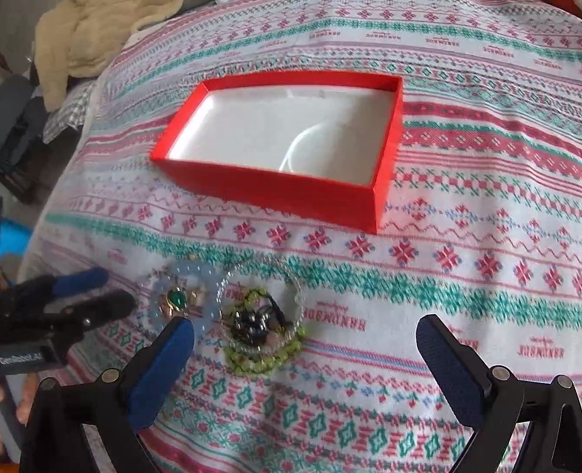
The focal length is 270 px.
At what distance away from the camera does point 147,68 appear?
38.8cm

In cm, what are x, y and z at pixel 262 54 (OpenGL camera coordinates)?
(-3.8, 22.7, -27.5)

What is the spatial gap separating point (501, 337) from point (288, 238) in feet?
0.51

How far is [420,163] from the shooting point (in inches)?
6.83

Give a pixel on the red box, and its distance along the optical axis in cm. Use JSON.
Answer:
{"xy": [279, 193], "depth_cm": 16.0}

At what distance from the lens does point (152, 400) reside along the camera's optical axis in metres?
0.07

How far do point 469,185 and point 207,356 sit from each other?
0.22 meters

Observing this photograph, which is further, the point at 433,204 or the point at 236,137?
the point at 236,137

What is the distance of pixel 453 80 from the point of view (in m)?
0.19

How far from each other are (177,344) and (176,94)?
308 millimetres

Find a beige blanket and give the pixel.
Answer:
(102, 19)

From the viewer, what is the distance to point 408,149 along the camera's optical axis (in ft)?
0.60

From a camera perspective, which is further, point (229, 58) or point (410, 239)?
point (229, 58)

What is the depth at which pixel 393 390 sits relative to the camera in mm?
124

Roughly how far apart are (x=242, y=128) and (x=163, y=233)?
0.12 m

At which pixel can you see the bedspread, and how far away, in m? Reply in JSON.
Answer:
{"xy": [499, 283], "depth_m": 0.122}

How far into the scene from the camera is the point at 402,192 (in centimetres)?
17.0

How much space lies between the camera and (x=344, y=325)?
14.7 centimetres

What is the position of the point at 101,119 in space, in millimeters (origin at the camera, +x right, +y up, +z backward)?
(-379, 232, -394)
